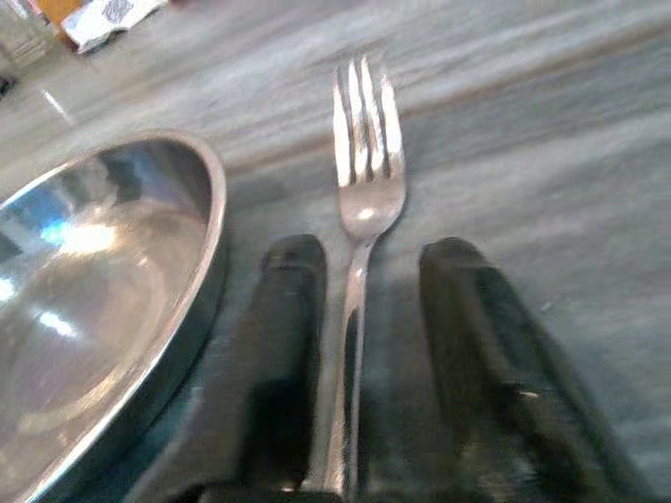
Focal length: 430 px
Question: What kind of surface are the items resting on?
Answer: A grey, streaked tabletop

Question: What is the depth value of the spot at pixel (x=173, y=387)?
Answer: 11.2 cm

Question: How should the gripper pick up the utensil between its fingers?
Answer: Close gently on the handle, avoiding the tines

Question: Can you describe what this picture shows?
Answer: A metal fork lies on a grey streaked surface between two dark gripper fingers, with a shiny metal bowl to the left.

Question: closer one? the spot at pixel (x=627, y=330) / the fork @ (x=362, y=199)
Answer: the spot at pixel (x=627, y=330)

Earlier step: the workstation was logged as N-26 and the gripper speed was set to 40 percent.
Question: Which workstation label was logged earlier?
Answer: N-26

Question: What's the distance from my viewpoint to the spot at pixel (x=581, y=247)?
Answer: 10.4 cm

